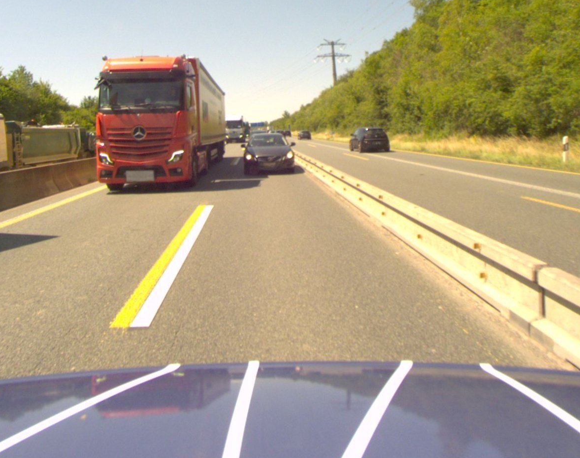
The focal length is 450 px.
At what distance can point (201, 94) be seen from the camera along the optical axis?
1450 cm

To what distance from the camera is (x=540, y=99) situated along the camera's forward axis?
20.1 metres

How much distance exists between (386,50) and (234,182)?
55.4 metres

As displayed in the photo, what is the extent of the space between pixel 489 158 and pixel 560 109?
3.25 meters

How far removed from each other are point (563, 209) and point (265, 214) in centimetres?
551

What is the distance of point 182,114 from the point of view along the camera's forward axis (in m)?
11.4

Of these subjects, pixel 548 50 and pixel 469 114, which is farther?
pixel 469 114

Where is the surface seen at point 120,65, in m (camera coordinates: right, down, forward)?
(-4.58, -4.35, 11.20)

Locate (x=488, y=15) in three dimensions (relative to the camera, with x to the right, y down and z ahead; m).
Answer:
(14.72, -15.84, 32.36)

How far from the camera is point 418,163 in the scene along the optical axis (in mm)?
19487

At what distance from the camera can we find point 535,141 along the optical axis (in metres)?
21.5

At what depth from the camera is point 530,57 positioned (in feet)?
69.6

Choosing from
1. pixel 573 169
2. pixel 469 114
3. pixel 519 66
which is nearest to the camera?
pixel 573 169

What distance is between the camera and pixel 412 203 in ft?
32.6

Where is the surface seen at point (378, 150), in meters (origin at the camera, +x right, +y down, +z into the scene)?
(4.72, -4.35, 24.69)

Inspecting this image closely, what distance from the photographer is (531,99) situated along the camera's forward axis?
21.1m

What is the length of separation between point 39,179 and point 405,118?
32.0 metres

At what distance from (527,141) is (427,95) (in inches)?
537

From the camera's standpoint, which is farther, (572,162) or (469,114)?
(469,114)

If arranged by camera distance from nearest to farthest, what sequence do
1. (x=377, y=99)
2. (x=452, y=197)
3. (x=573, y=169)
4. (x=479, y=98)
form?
(x=452, y=197)
(x=573, y=169)
(x=479, y=98)
(x=377, y=99)

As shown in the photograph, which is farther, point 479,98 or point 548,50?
point 479,98

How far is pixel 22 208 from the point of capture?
1048 cm

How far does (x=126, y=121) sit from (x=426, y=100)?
92.8 ft
